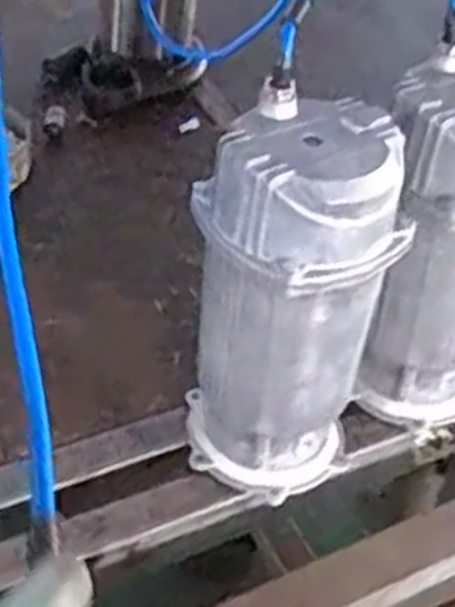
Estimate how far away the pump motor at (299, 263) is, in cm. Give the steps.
Opposite edges: (350, 97), (222, 481)
Physical span ≈ 29.7 cm
Span in the image = sqrt((350 - 222)^2 + (481 - 97)^2) = 405 px
Focal length ≈ 970 px
Depth = focal length * physical span / span in the image = 970 * 29.7 / 405 = 71.1 cm
